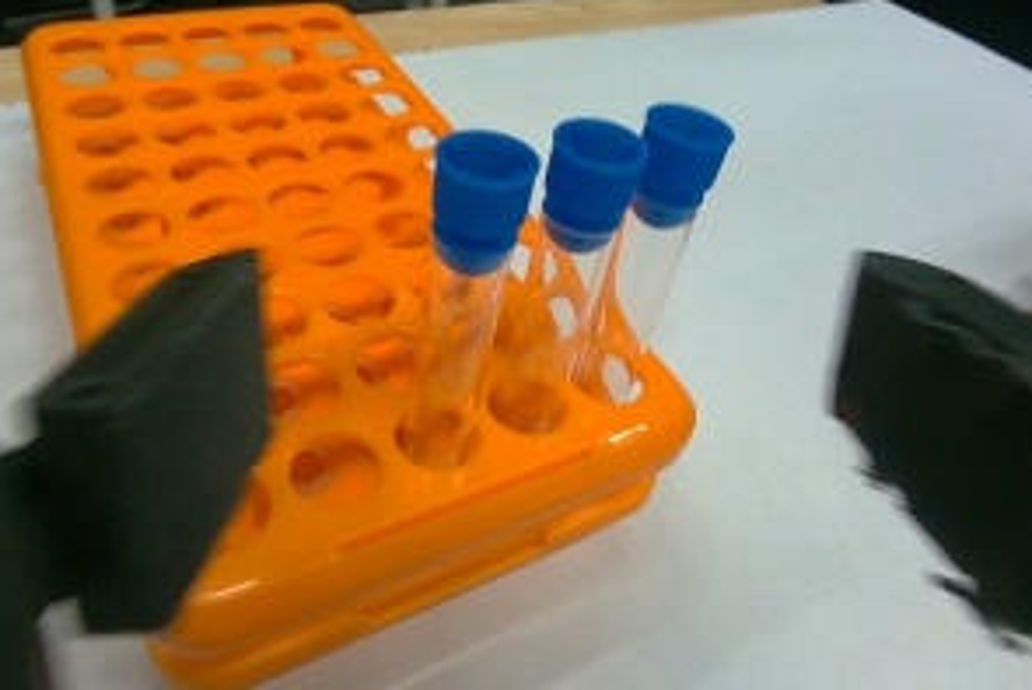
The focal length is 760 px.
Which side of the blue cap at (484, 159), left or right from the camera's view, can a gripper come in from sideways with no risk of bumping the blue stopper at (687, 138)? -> left
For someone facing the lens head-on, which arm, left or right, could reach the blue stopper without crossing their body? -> left
